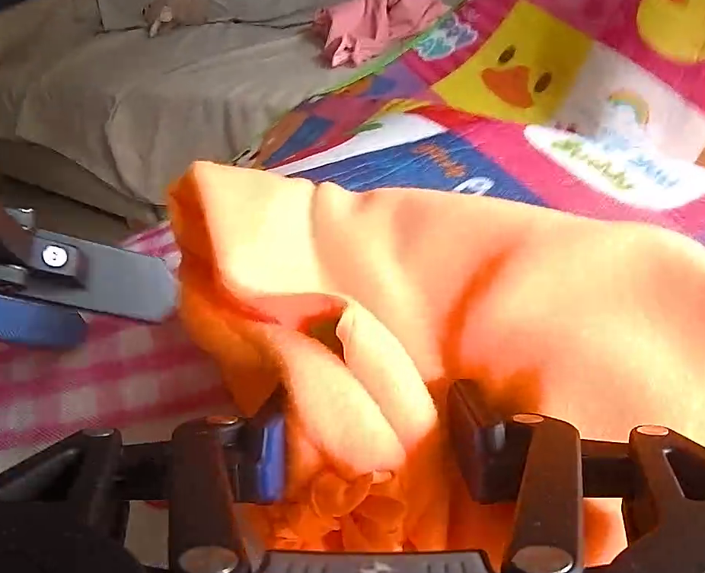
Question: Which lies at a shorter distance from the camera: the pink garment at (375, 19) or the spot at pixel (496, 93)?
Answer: spot at pixel (496, 93)

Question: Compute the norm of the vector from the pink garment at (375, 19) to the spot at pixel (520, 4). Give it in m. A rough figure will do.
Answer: 0.34

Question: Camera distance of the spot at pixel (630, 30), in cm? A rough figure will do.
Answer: 53

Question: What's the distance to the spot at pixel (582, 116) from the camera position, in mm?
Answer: 588

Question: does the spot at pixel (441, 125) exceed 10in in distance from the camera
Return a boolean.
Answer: true

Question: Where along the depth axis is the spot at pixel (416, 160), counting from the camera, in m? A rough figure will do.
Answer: 0.37

